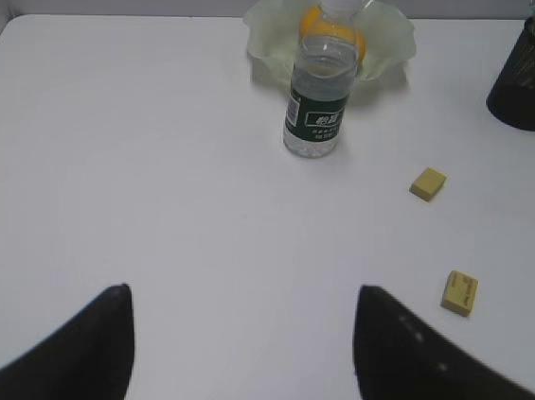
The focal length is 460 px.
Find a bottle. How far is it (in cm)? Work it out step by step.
Location: (323, 76)
Endpoints: (294, 63), (355, 76)
Apparent span = √((355 - 294)² + (76 - 63)²) = 62 px
True span ≈ 5.7 cm
Depth = focal length · true span / apparent span = 460 · 5.7 / 62 = 42.3 cm
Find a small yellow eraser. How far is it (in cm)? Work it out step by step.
Location: (460, 291)
Endpoints: (455, 311), (464, 274)
Apparent span = √((464 - 455)² + (311 - 274)²) = 38 px
True span ≈ 3.3 cm
Depth = focal length · true span / apparent span = 460 · 3.3 / 38 = 39.9 cm
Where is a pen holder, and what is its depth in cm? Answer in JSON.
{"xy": [510, 101], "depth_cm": 53.4}
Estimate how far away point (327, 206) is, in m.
0.46
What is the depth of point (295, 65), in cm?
44.4
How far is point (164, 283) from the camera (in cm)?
39.6
